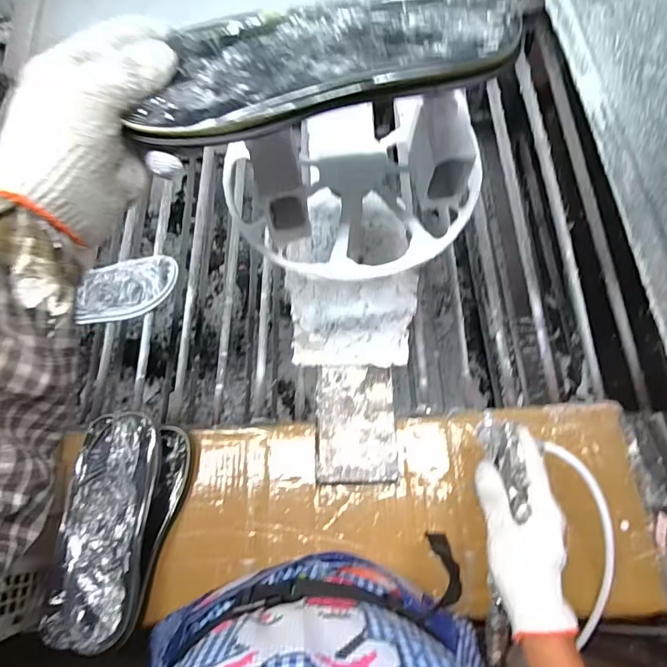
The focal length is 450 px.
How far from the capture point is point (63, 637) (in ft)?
1.752

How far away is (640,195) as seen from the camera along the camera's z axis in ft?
1.944

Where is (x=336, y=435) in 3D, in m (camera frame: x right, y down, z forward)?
(0.004, 0.138, 0.622)

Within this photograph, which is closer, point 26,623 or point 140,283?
point 26,623

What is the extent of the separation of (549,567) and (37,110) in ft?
1.672

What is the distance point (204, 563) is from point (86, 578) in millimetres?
135

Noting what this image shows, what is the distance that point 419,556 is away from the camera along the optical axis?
58.4 cm

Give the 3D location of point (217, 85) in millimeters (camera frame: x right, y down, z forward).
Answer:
(-75, -161, 293)

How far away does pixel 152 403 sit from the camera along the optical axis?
4.405ft

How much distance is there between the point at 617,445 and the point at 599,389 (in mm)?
97

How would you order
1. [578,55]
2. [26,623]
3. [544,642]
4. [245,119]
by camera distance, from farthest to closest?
[578,55] → [26,623] → [544,642] → [245,119]

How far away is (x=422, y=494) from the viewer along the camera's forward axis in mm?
612

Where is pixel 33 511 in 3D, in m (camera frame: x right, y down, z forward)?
(-0.197, 0.117, 0.306)

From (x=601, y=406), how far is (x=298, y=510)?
44.7 cm

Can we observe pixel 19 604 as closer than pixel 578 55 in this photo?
Yes

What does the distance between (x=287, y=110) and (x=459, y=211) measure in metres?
0.251

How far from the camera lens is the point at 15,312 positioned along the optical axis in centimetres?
25.9

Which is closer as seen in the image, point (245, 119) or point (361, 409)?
point (245, 119)

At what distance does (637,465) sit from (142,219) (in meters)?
1.294

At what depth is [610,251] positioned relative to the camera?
2.502 ft

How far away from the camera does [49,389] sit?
28.4 cm

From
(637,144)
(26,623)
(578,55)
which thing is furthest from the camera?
(578,55)

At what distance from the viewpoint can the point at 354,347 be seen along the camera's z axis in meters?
0.645
